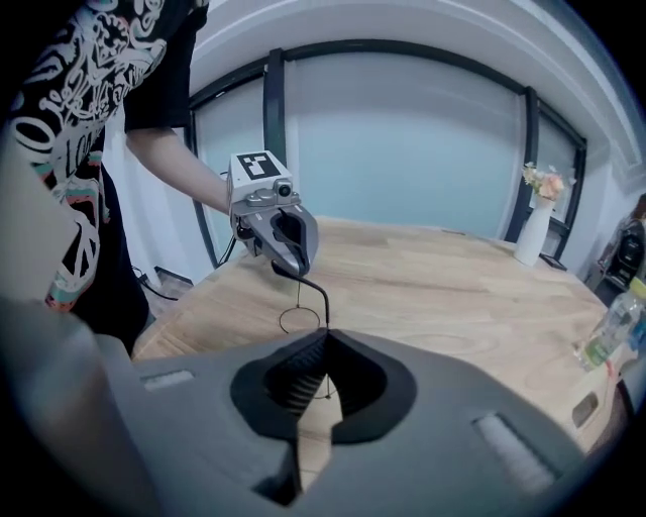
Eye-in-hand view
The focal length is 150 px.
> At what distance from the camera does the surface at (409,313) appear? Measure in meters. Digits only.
0.209
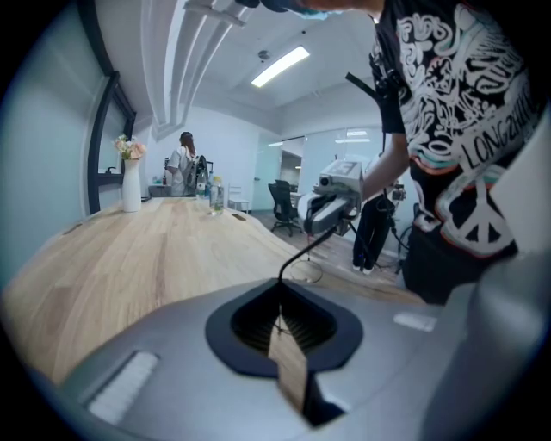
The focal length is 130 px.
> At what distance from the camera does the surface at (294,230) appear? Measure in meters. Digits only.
3.020
